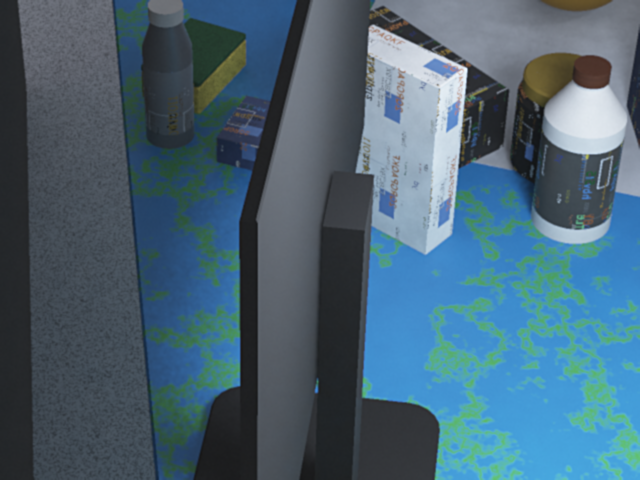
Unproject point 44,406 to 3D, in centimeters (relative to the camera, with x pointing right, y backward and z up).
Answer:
(-34.3, -218.1, -20.8)

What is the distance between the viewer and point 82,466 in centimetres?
210.5

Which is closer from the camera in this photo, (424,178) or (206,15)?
(424,178)

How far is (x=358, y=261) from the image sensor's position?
3.428 feet

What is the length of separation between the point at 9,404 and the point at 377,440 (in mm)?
562

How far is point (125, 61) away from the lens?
5.454 feet

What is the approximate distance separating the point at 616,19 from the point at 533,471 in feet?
2.060

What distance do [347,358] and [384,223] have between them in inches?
15.01

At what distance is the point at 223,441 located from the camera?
4.156ft

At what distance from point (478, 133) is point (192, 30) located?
11.76 inches

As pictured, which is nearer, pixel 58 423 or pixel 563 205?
pixel 563 205

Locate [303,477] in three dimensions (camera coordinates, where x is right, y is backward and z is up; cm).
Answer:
(-1.2, -124.1, -16.8)

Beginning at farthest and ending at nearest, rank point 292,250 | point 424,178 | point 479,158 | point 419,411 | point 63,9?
1. point 63,9
2. point 479,158
3. point 424,178
4. point 419,411
5. point 292,250

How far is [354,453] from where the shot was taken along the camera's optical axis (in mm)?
1164

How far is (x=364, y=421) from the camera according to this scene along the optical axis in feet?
4.219

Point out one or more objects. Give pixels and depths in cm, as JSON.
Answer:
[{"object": "box", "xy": [411, 139], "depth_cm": 139.3}]

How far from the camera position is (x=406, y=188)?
4.677 ft

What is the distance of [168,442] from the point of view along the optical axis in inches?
50.34
